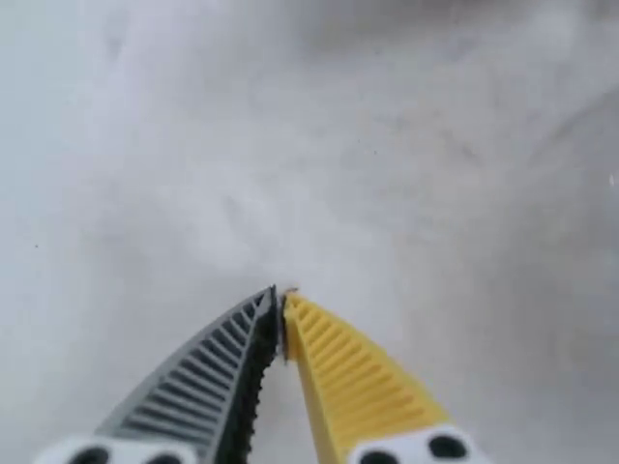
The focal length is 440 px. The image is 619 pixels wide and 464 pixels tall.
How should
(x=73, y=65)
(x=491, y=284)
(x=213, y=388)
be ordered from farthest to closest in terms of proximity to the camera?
(x=73, y=65)
(x=491, y=284)
(x=213, y=388)

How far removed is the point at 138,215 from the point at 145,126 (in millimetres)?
38

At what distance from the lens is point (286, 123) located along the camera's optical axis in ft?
0.55

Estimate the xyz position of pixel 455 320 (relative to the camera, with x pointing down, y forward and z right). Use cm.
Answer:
(2.8, 14.2, 4.7)

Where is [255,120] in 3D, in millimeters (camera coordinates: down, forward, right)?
(-44, 171, -22)

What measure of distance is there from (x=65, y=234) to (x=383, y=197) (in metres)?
0.14

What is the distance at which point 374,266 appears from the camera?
0.495 ft

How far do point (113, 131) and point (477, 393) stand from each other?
17.6 centimetres

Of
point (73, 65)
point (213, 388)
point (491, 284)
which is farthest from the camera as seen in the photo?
point (73, 65)

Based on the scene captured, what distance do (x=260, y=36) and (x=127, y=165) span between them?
77 mm

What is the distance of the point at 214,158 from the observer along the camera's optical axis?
174 mm

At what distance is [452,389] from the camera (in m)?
0.14

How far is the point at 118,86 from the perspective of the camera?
0.19 m

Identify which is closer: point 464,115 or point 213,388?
point 213,388

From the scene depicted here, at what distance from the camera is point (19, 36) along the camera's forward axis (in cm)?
21.2

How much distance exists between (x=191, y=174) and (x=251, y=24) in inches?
2.55

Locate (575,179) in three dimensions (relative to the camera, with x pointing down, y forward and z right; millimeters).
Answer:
(-17, 136, 82)

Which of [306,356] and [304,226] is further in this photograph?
[304,226]

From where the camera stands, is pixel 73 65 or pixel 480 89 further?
pixel 73 65

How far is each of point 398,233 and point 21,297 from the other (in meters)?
0.17

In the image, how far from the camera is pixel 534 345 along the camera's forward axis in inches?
5.32

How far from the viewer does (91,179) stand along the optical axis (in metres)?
0.19

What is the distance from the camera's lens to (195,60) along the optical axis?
181 mm
